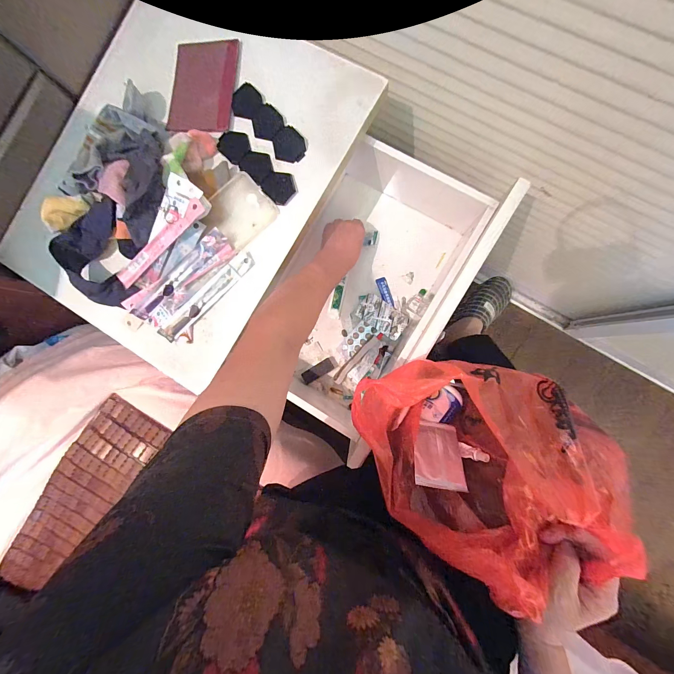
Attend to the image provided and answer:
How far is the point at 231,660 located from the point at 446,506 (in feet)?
1.003

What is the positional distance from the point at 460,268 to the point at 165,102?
552mm

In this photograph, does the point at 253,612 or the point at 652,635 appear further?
the point at 652,635

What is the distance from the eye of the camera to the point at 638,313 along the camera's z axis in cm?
71.8

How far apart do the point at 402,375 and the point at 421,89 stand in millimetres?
483

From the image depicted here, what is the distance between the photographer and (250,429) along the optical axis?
0.224 meters

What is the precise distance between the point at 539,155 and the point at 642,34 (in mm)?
174

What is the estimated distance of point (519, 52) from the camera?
1.253 feet

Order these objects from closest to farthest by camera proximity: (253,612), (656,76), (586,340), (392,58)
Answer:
(253,612) → (656,76) → (392,58) → (586,340)

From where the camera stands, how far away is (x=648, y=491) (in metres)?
0.909

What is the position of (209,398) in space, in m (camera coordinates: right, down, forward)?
(-0.109, 0.052, 0.246)

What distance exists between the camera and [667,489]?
0.884m

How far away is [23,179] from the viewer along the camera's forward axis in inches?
19.46

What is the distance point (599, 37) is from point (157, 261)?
61.1cm

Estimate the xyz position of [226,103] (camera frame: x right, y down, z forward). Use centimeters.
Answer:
(-17.5, -37.0, 45.7)

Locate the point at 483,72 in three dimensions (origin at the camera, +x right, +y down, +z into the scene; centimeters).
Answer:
(21.6, -39.0, 42.5)

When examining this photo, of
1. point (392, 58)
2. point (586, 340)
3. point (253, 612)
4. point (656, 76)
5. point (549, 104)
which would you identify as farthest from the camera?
point (586, 340)

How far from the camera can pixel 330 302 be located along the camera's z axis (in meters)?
0.603

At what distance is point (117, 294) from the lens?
0.453 metres

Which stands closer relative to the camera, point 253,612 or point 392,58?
point 253,612

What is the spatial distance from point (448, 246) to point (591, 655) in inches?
32.38

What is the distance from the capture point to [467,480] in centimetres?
37.4

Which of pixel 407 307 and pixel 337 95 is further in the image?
pixel 407 307
